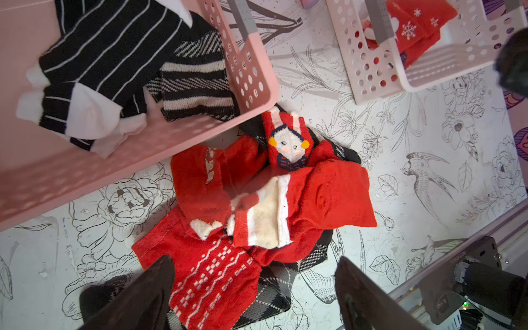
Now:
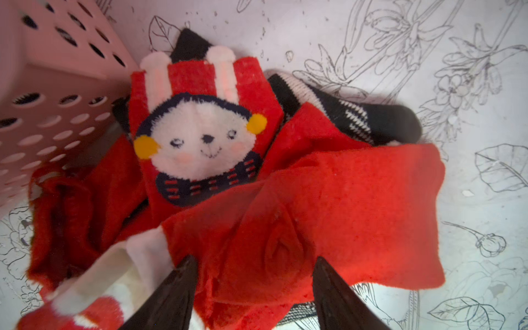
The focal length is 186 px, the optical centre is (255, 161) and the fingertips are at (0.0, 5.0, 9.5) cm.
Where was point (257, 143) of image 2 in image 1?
[305, 152]
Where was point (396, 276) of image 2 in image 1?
[360, 219]
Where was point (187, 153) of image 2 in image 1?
[286, 148]
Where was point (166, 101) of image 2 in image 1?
[280, 126]
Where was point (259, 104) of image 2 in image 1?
[306, 137]
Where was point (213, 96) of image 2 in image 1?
[292, 129]
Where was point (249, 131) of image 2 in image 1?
[302, 147]
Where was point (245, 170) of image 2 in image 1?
[302, 163]
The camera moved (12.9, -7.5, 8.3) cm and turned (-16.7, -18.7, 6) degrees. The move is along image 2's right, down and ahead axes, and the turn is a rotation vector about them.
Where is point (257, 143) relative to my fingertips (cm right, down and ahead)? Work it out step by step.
Same point in image 1: (305, 152)
Lens distortion: small
Corrected for the turn = (305, 152) rotated by (16.7, 18.7, -6) degrees = (381, 78)
Parallax in x = 381 - 257 = 124 px
Pixels from centre = 381 - 255 = 126 px
Depth = (focal length · move right - pixels from centre · move ahead) / parallax = (186 · 12.9 - 126 · 8.3) / 124 = (2399.4 - 1045.8) / 124 = 1353.6 / 124 = 10.9 cm
Right of the camera = (x - centre x) · depth / focal length = (257 - 255) · 10.9 / 186 = 0.1 cm
Down from the camera = (y - centre y) · depth / focal length = (143 - 161) · 10.9 / 186 = -1.1 cm
From the fingertips = (right, down, depth) - fingertips = (0.1, -1.1, 10.9) - (0.0, 5.0, 9.5) = (0.1, -6.1, 1.4) cm
Is that point where the fingertips would close? no
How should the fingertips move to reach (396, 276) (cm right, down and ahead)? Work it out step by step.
Same point in image 1: (360, 219)
Lens distortion: small
Corrected for the turn = (360, 219) rotated by (16.7, 18.7, -6) degrees = (459, 154)
Parallax in y = 154 - 276 = -122 px
Pixels from centre = 154 - 161 = -7 px
Depth = (focal length · move down - pixels from centre · move ahead) / parallax = (186 · (-7.5) - (-7) · 8.3) / (-122) = (-1395 - (-58.1)) / (-122) = -1336.9 / (-122) = 11.0 cm
Right of the camera ≈ 8.5 cm
Down from the camera ≈ 6.4 cm
From the fingertips = (right, down, depth) - fingertips = (8.5, 6.4, 11.0) - (0.0, 5.0, 9.5) = (8.5, 1.4, 1.5) cm
Is that point where the fingertips would close? no
